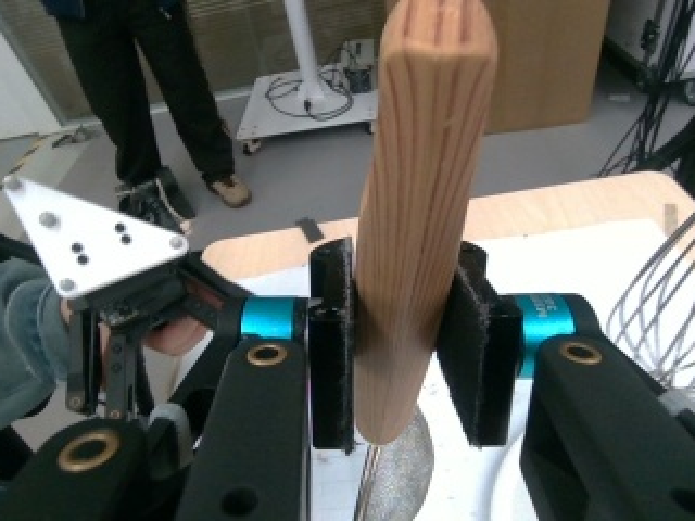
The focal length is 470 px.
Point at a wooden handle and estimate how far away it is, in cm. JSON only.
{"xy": [439, 51], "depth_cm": 5.8}
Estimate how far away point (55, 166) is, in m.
2.316
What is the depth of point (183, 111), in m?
1.547
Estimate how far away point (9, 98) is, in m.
2.531
